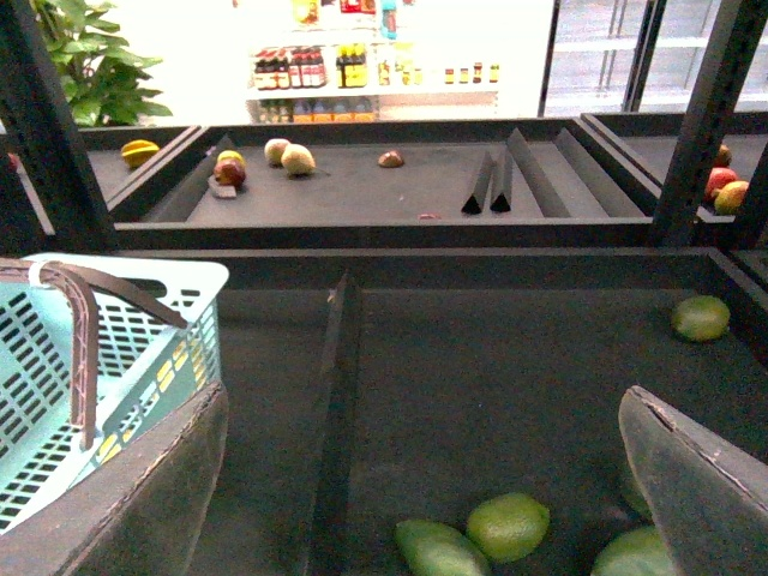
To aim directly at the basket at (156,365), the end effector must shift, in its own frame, down.
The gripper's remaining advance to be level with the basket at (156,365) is 10.7 in.
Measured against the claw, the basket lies left.
